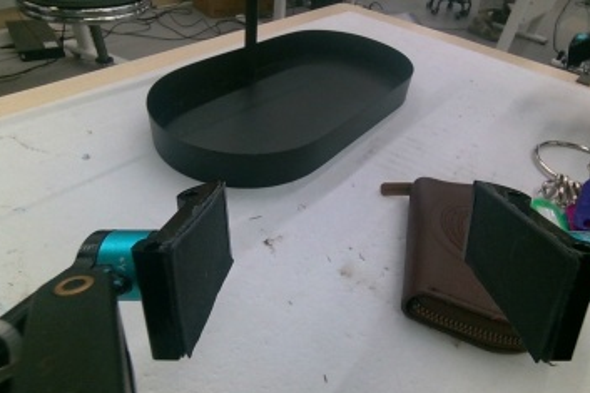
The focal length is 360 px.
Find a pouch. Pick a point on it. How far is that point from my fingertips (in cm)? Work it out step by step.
Where the fingertips would meet: pixel (347, 224), depth ≈ 11.4 cm
Pouch: pixel (442, 251), depth ≈ 20.0 cm
Forward = object depth − fingertip depth = 20.0 − 11.4 = 8.6 cm
Right of the fingertips ≈ 6.0 cm
Down from the fingertips ≈ 2.1 cm
Distance = √(forward² + right² + down²) = √(8.6² + 6.0² + 2.1²) = 10.7 cm
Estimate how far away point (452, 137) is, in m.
0.346
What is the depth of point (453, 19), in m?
3.011
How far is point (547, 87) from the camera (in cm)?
47.2
